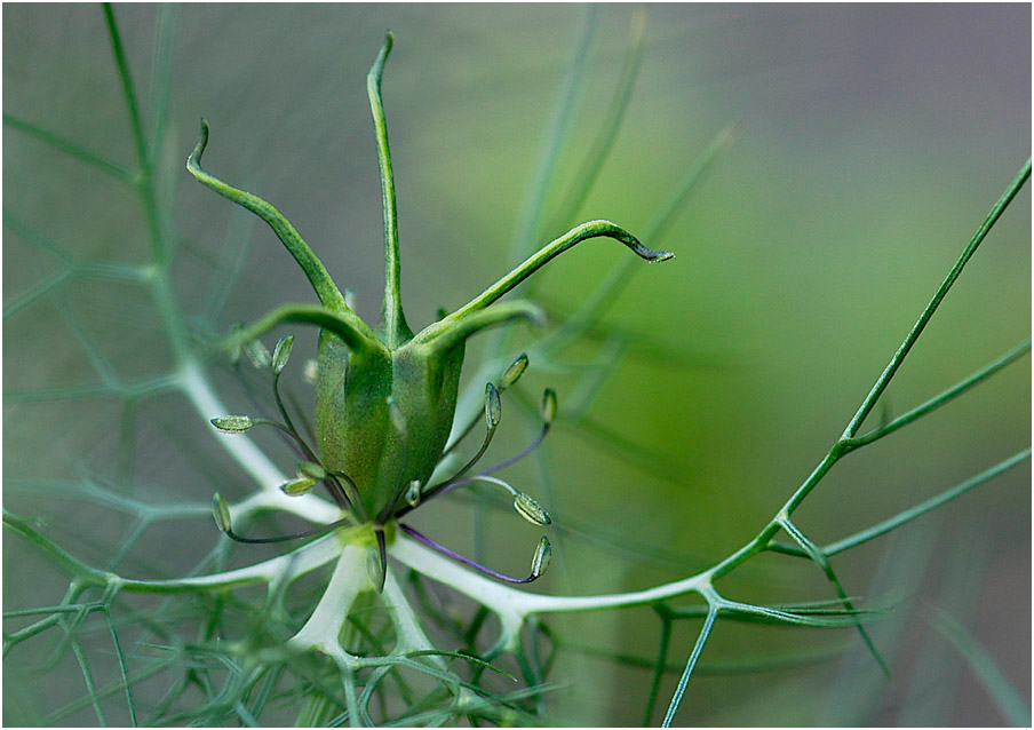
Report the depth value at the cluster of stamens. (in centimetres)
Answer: roughly 8.4 centimeters
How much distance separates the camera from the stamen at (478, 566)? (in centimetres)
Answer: roughly 8.7 centimeters
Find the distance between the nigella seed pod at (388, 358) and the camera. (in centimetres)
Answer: roughly 8.2 centimeters
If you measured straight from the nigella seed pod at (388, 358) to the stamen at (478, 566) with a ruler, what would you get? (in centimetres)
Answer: roughly 1.4 centimeters
